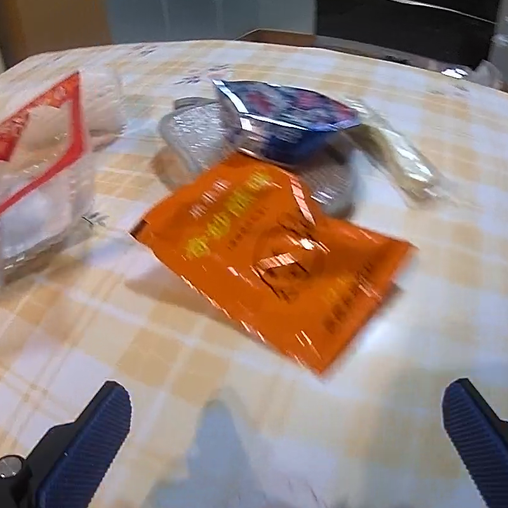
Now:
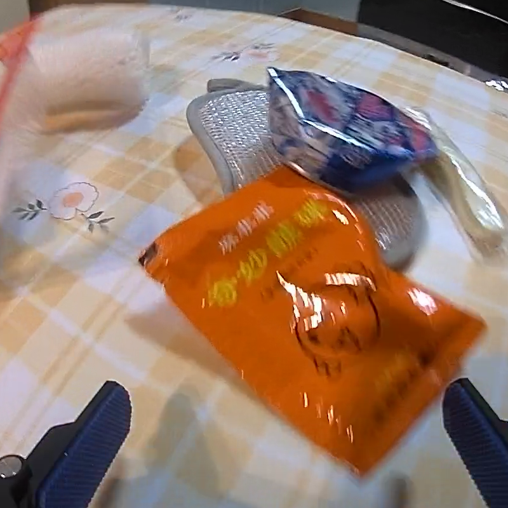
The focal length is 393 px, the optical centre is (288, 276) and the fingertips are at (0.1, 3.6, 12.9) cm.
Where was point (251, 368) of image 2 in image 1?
[225, 300]
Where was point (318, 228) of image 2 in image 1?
[265, 190]
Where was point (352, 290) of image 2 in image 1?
[296, 233]
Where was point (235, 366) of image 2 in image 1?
[213, 300]
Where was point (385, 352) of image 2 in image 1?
[329, 276]
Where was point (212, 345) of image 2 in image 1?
[193, 286]
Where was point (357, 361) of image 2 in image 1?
[308, 286]
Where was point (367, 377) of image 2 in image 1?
[317, 297]
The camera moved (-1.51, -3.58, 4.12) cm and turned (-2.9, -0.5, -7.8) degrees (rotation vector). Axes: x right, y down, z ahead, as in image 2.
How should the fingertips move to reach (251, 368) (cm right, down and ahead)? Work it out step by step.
Same point in image 1: (225, 300)
Lens distortion: small
Corrected for the turn = (225, 300) rotated by (2.9, 0.5, 7.8) degrees = (227, 272)
Parallax in y = 272 - 368 = -96 px
Pixels from centre = 272 - 276 = -4 px
Depth = (focal length * move down - pixels from centre * move ahead) / parallax = (393 * (-3.58) - (-4) * 4.12) / (-96) = (-1406.94 - (-16.48)) / (-96) = -1390.46 / (-96) = 14.5 cm
Right of the camera = (x - centre x) * depth / focal length = (251 - 288) * 14.5 / 393 = -1.4 cm
Down from the camera = (y - centre y) * depth / focal length = (368 - 276) * 14.5 / 393 = 3.4 cm
Offset = (right, down, depth) - fingertips = (-1.4, 3.4, 14.5) - (0.1, 3.6, 12.9) = (-1.5, -0.2, 1.6) cm
Between the fingers? no
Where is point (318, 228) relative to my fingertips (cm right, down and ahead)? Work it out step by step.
Same point in image 1: (265, 190)
Lens distortion: small
Corrected for the turn = (265, 190) rotated by (2.9, 0.5, 7.8) degrees = (282, 167)
Parallax in y = 167 - 228 = -61 px
Pixels from centre = 167 - 276 = -109 px
Depth = (focal length * move down - pixels from centre * move ahead) / parallax = (393 * (-3.58) - (-109) * 4.12) / (-61) = (-1406.94 - (-449.08)) / (-61) = -957.86 / (-61) = 15.7 cm
Right of the camera = (x - centre x) * depth / focal length = (318 - 288) * 15.7 / 393 = 1.2 cm
Down from the camera = (y - centre y) * depth / focal length = (228 - 276) * 15.7 / 393 = -1.9 cm
Offset = (right, down, depth) - fingertips = (1.2, -1.9, 15.7) - (0.1, 3.6, 12.9) = (1.1, -5.5, 2.8) cm
Between the fingers? no
